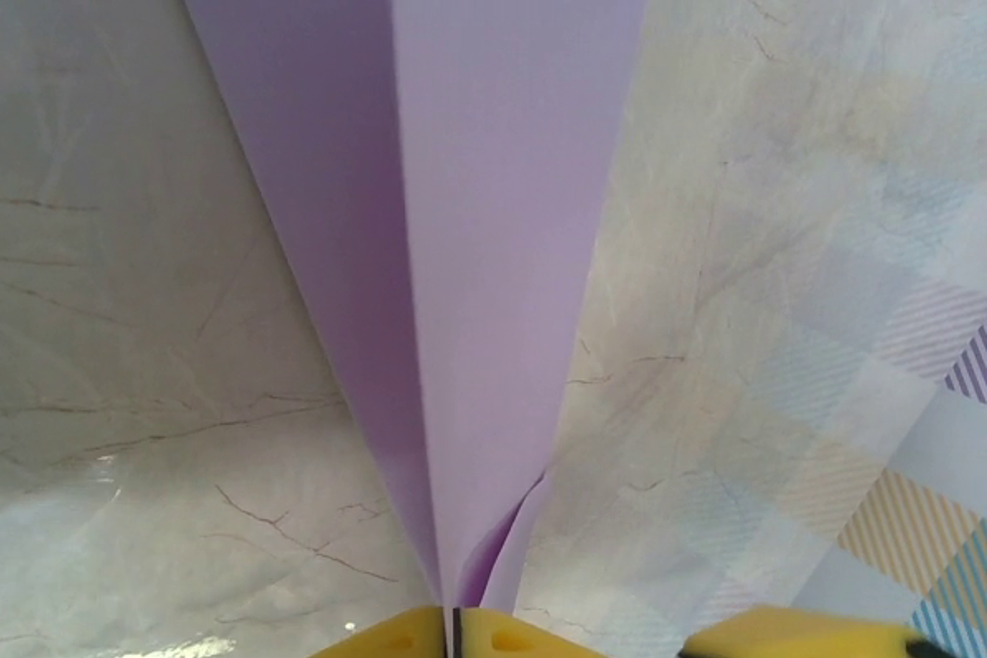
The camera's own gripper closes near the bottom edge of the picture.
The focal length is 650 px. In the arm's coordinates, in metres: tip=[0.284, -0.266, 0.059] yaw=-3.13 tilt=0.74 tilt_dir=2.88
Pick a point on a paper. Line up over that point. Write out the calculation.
Paper: at (430, 139)
Going straight down, the gripper lands at: (302, 492)
Gap right in the image ≈ 0.030 m
Gap up in the image ≈ 0.057 m
Image right, in the arm's axes = (cos(yaw), sin(yaw)) = (cos(-3.13), sin(-3.13)) = (-1.000, -0.012)
Image up, in the arm's axes = (-sin(yaw), cos(yaw)) = (0.012, -1.000)
Move = gap right · image right + gap up · image up = 0.030 · (-1.000, -0.012) + 0.057 · (0.012, -1.000) = (-0.029, -0.057) m
New position = tip + move = (0.284, -0.266) + (-0.029, -0.057) = (0.255, -0.323) m
Distance to move = √((-0.029)² + (-0.057)²) = 0.064 m
Lined up before moving (within 0.02 m)? 0.064 ≥ 0.02, so no
